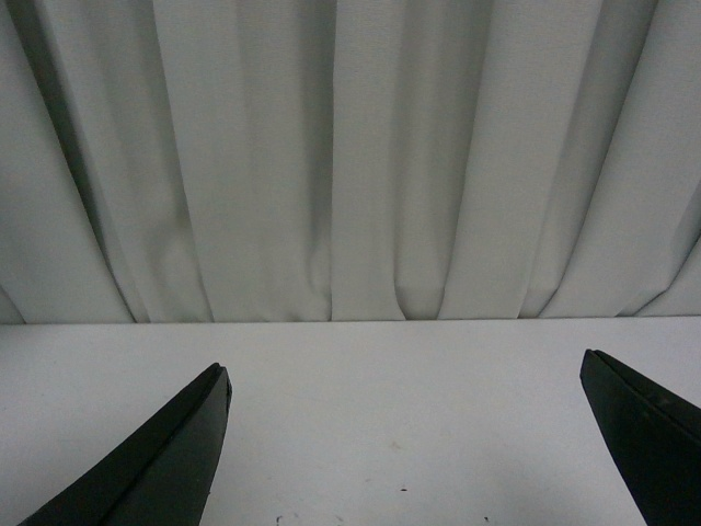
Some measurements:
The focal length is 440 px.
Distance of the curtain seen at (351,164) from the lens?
about 391 mm

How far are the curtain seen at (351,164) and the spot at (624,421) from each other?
about 334 mm

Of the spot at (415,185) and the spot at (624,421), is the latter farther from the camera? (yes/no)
no

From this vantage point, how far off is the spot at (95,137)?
about 390 mm

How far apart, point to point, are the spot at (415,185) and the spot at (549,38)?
about 161 mm

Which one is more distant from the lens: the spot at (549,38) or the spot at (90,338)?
the spot at (90,338)

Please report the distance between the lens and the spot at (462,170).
about 421 mm

